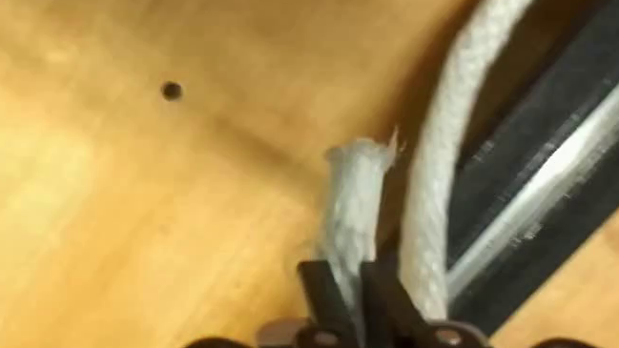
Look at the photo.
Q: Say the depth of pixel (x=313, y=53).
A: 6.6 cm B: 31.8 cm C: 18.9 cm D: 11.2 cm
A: B
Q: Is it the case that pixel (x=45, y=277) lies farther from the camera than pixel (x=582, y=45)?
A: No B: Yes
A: B
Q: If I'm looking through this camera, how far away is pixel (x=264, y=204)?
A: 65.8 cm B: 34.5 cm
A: B
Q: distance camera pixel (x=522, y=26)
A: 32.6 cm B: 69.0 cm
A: A
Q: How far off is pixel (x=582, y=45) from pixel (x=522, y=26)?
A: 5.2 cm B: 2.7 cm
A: A
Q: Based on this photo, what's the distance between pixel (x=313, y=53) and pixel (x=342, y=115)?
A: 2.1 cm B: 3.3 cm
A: B
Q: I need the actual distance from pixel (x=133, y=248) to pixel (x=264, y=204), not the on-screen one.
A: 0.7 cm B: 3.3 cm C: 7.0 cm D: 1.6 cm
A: C
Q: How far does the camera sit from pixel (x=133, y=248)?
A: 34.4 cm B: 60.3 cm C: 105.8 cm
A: A
